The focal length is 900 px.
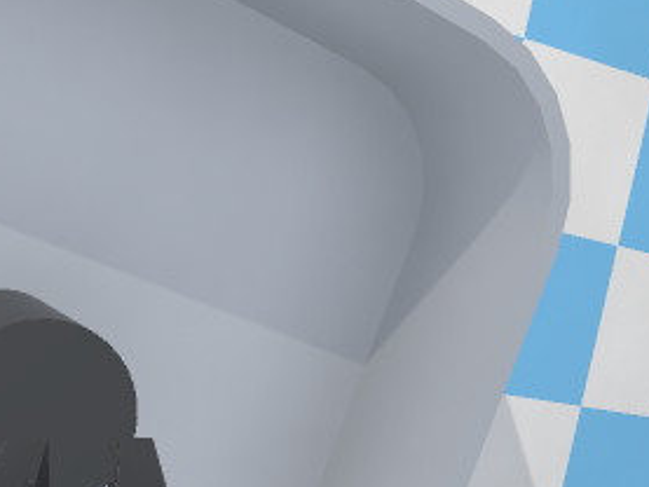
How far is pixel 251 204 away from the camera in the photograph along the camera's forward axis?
0.789 ft

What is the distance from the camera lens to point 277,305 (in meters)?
0.246

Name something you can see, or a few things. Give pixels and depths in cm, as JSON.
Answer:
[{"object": "cylinder", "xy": [24, 392], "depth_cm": 16.3}]

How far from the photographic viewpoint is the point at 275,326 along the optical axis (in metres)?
0.246

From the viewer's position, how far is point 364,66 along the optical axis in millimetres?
253

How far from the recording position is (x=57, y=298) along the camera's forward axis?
216mm

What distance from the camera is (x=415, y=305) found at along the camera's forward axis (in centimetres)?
25.2

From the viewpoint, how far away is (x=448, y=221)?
25.4 cm

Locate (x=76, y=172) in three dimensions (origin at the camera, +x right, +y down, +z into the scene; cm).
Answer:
(-6.1, -1.8, 21.6)

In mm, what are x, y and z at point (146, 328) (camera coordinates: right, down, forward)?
(-46, 22, 228)

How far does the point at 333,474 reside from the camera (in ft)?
0.829
